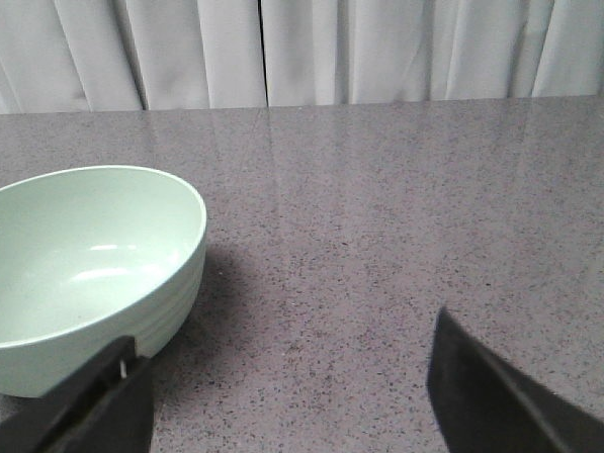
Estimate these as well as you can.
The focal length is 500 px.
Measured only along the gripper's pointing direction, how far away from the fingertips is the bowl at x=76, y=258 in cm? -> 29.0 centimeters.
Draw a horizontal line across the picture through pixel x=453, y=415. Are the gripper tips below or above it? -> Above.
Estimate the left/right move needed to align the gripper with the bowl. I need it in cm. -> 17.5 centimeters left.
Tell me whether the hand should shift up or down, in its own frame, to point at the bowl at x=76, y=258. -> Down.
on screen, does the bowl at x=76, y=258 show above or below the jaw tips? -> Above.
